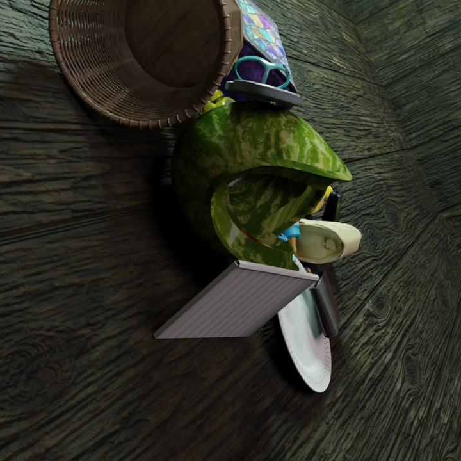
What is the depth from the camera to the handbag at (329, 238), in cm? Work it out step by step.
Edge pixels: (297, 240), (361, 240)
Physical size parallel to the image plane ≈ 12.5 cm
Size in the image = 361 - 297 = 64 px
Focal length ≈ 590 px
Depth = focal length · physical size / size in the image = 590 · 12.5 / 64 = 115.2 cm
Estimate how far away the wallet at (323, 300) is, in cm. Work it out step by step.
Edge pixels: (319, 274), (338, 333)
Physical size parallel to the image plane ≈ 11.6 cm
Size in the image = √((338 - 319)² + (333 - 274)²) = 62 px
Depth = focal length · physical size / size in the image = 590 · 11.6 / 62 = 110.4 cm
